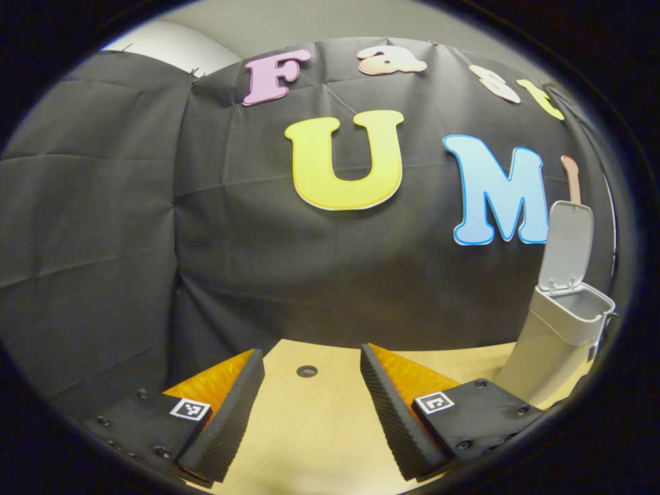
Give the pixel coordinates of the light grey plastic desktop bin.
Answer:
(560, 336)

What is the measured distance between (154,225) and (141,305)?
348 mm

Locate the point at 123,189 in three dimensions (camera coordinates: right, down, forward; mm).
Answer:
(-699, -242, 478)

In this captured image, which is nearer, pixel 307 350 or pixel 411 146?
pixel 411 146

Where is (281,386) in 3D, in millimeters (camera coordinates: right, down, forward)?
(-111, 400, 441)

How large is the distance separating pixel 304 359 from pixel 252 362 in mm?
550

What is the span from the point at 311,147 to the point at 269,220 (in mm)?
279

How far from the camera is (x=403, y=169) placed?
1.749ft

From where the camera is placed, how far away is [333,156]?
58.7 centimetres

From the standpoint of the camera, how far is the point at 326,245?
1.962 feet

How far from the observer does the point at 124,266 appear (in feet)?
1.620

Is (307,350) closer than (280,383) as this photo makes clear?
No

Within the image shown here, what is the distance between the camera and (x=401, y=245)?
548 mm

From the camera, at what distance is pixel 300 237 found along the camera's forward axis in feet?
2.011

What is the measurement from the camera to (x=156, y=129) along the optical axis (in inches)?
22.29

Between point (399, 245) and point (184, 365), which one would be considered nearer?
point (399, 245)

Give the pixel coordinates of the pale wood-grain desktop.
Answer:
[306,440]

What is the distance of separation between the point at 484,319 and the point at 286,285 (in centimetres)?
60.5

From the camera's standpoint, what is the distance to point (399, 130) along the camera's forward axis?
531mm
